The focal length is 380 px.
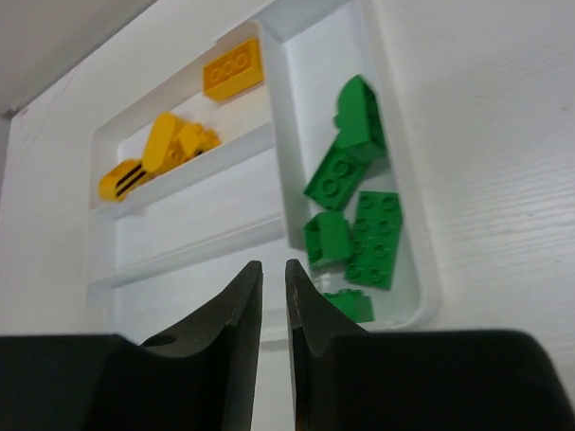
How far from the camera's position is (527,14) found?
23.5cm

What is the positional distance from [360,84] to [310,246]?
11.2 centimetres

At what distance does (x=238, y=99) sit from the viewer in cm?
36.2

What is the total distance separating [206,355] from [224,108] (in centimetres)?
34.2

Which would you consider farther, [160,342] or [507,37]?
[507,37]

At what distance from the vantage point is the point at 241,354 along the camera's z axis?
0.297 feet

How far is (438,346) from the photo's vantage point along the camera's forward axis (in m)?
0.033

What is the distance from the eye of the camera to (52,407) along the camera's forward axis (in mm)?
30

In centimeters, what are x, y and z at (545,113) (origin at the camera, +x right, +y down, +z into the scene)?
(15.1, -6.0, 21.8)

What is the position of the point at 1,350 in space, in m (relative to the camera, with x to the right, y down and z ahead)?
(-0.026, 0.012, 0.033)

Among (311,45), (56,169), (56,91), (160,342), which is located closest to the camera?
(160,342)

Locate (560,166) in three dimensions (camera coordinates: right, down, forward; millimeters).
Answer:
(154, -28, 209)

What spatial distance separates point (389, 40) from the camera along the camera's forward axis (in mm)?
286

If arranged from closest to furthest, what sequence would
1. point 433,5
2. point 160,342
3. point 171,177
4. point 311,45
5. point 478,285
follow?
point 160,342 < point 478,285 < point 433,5 < point 311,45 < point 171,177

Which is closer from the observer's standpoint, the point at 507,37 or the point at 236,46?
the point at 507,37

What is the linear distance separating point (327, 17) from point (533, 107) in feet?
0.603

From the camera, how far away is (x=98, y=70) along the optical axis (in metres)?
0.553

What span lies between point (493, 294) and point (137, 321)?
1.078ft

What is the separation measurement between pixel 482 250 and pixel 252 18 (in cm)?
25.6

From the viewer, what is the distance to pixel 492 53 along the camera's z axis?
0.242 meters

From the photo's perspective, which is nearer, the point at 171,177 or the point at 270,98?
the point at 270,98

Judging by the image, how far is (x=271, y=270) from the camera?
0.987 ft

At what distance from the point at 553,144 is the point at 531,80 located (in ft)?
0.142
